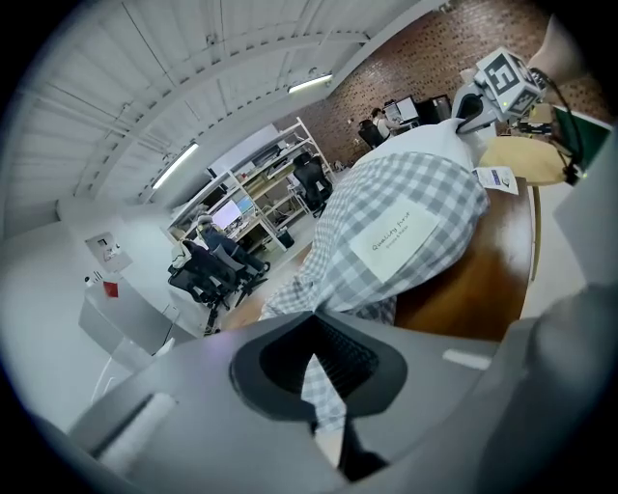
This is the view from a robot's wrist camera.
the spot at pixel [313, 166] camera distance (feet): 6.9
the spot at pixel [207, 154] camera distance (feet): 8.5
the spot at pixel [275, 222] camera distance (feet): 10.8
the spot at pixel [304, 208] camera distance (feet): 10.4
the spot at pixel [315, 190] camera distance (feet): 7.3
